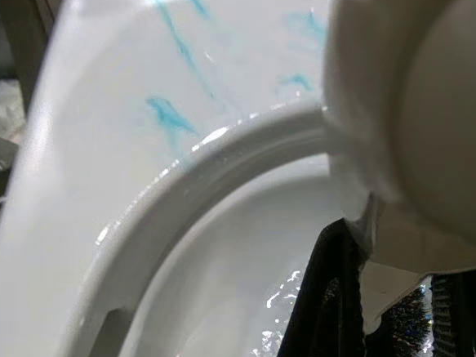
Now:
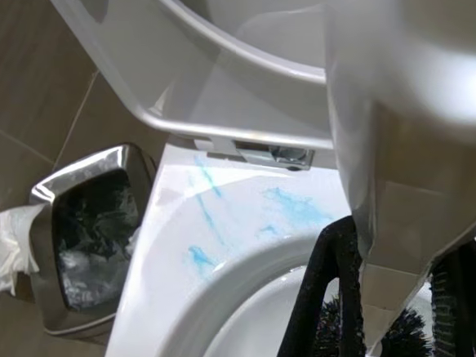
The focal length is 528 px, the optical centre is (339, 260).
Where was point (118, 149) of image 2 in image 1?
out of view
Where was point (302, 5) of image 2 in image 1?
out of view
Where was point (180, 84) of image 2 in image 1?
out of view
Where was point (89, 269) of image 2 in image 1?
out of view
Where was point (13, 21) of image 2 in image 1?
out of view
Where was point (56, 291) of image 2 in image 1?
out of view
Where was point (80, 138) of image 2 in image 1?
out of view
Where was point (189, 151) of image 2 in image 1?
out of view
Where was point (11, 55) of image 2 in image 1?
out of view
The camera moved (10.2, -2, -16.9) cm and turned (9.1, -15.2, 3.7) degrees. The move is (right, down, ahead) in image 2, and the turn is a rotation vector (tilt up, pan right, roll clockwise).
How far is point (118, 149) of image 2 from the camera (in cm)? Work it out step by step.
Same point in image 1: out of view, so can't triangulate
Depth ≈ 65.6 cm
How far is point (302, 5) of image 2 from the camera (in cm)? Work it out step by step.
Same point in image 1: out of view, so can't triangulate
Depth ≈ 30.7 cm
